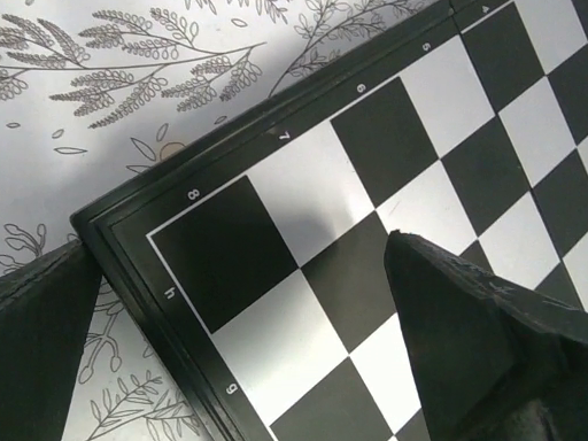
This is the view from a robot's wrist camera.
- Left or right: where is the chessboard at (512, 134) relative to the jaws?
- right
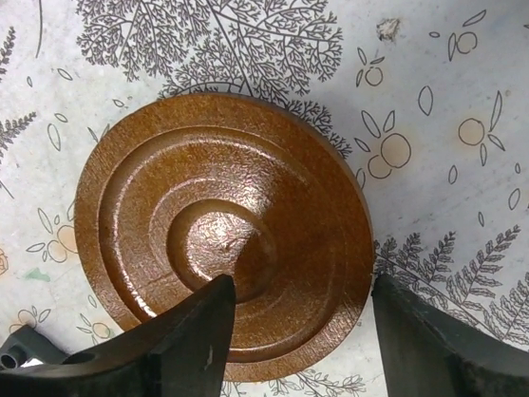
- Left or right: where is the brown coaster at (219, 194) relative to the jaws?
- left
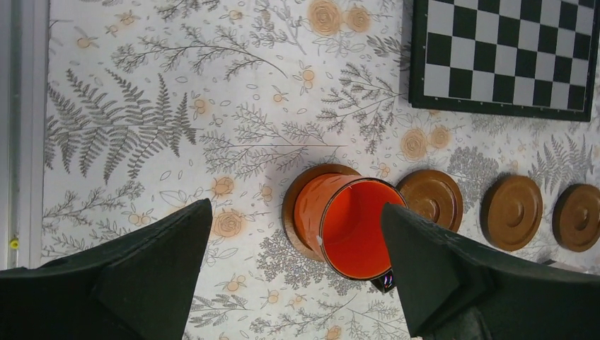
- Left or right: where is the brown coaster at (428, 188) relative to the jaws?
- right
